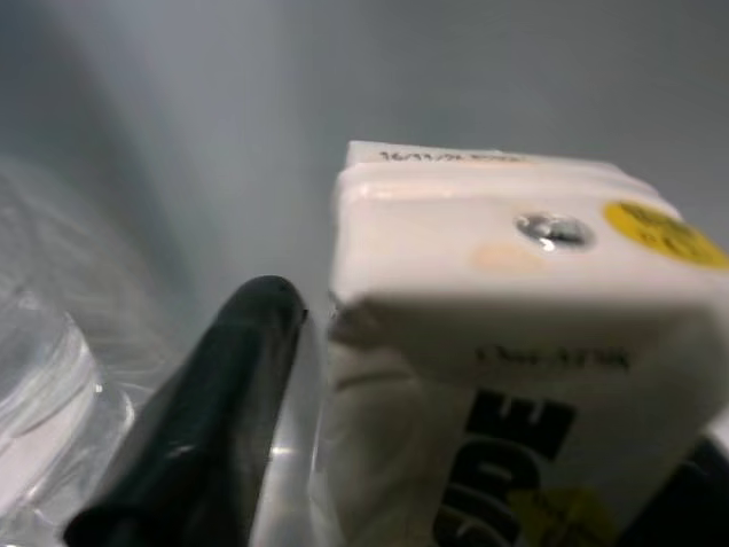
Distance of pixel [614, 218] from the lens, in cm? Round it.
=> Pixel [614, 218] sits about 6 cm away.
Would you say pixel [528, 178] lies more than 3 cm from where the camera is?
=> yep
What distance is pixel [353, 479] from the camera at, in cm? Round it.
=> Roughly 7 cm.
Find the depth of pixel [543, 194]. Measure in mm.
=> The camera is 67 mm from pixel [543, 194].
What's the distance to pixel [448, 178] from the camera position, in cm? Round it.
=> About 7 cm.
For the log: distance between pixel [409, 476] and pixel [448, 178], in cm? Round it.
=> 4 cm
